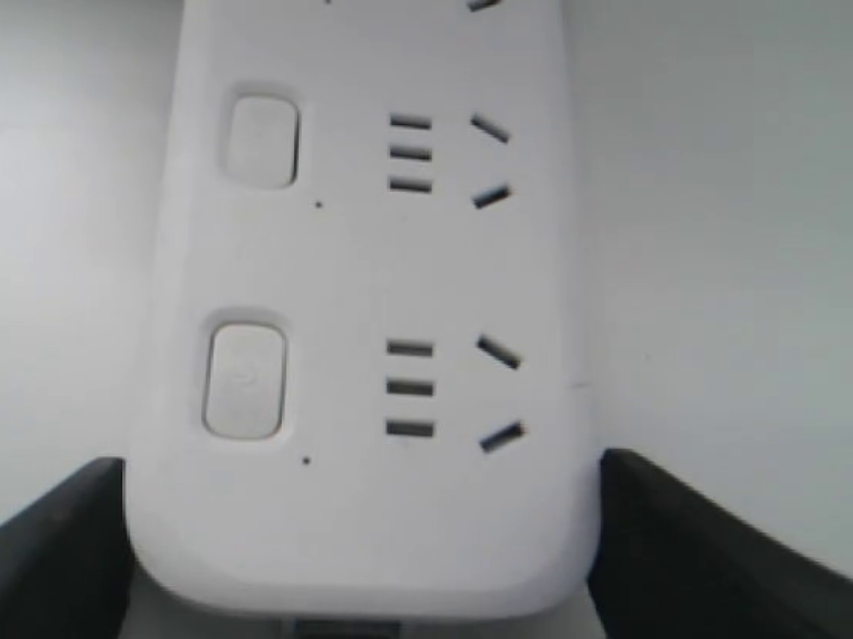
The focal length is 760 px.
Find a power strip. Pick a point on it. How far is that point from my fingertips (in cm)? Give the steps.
Where the fingertips would meet: pixel (365, 539), depth ≈ 12.0 cm
Power strip: pixel (363, 432), depth ≈ 11.3 cm
Ahead = object depth - fingertip depth = 11.3 - 12.0 = -0.7 cm
Right of the fingertips ≈ 0.0 cm
Down from the fingertips ≈ -1.8 cm
Total distance = √(ahead² + right² + down²) = √((-0.7)² + 0.0² + (-1.8)²) = 1.9 cm
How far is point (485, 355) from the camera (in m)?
0.120
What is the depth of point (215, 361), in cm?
11.4
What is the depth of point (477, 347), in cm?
12.0
